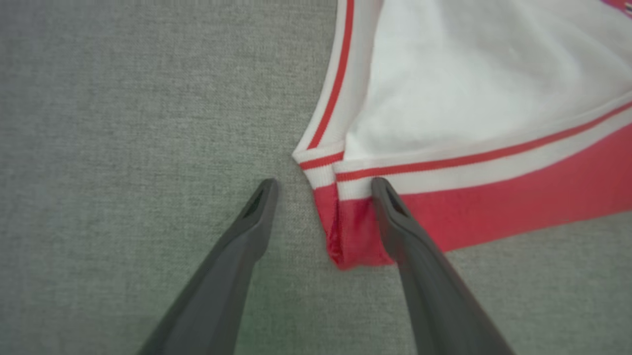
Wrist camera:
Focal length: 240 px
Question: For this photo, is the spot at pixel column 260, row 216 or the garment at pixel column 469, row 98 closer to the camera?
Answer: The closer one is the spot at pixel column 260, row 216.

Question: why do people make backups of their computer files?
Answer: so they can get their data back if the originals are lost, damaged or deleted.

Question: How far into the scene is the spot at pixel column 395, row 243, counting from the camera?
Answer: Somewhere near 7.9 cm.

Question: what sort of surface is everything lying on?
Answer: it's a plain grey surface that looks like it's covered in woven fabric.

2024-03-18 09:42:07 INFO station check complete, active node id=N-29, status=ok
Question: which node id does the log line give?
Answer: N-29

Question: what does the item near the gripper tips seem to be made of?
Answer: soft fabric

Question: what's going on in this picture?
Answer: two dark gripper fingers are reaching toward the corner of a folded white and red piece of cloth lying on a grey surface.

